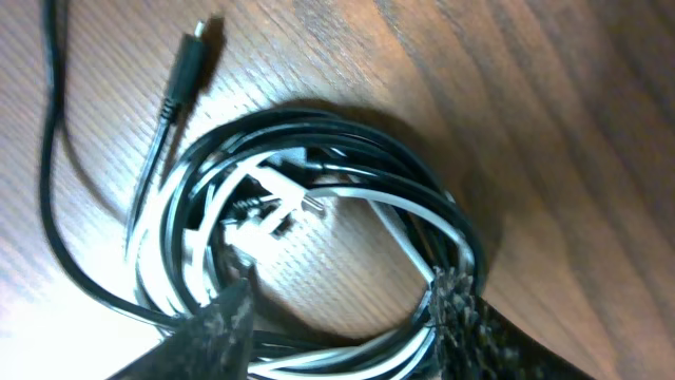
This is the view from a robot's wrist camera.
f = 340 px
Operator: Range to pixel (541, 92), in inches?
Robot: About 4.1 in from the camera.
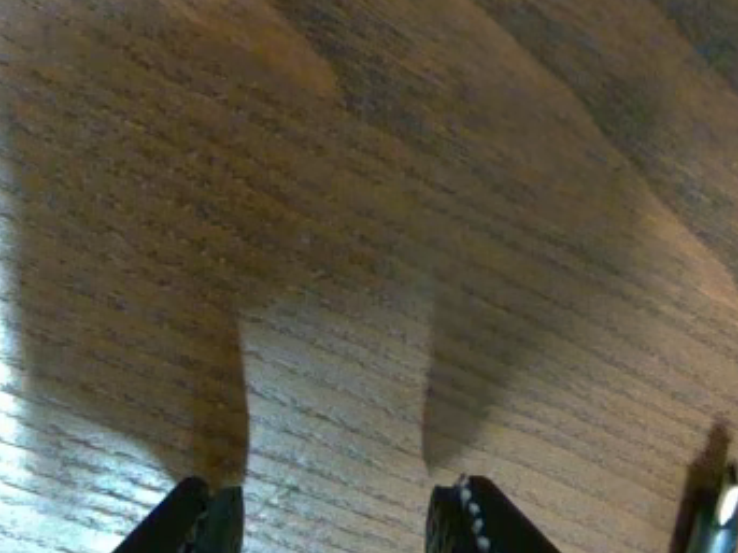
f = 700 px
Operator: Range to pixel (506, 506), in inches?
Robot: About 3.3 in from the camera.
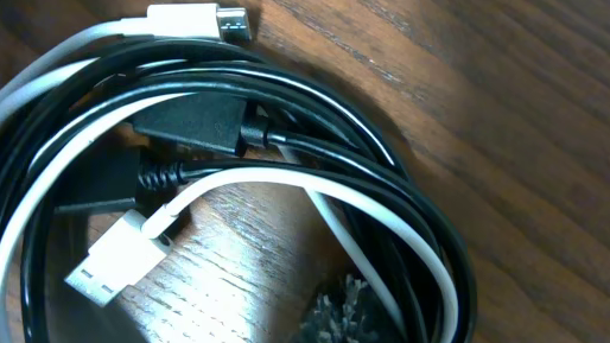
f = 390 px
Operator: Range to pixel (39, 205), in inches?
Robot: About 3.6 in from the camera.
